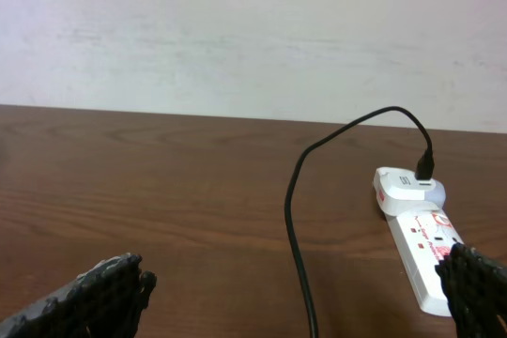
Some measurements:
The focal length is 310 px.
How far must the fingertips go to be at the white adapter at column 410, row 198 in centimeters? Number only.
29.4
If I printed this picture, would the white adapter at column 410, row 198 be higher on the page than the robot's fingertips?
yes
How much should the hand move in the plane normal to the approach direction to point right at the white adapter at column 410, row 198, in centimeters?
14.5 to the right, then 10.6 down
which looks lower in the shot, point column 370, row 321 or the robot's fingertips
point column 370, row 321
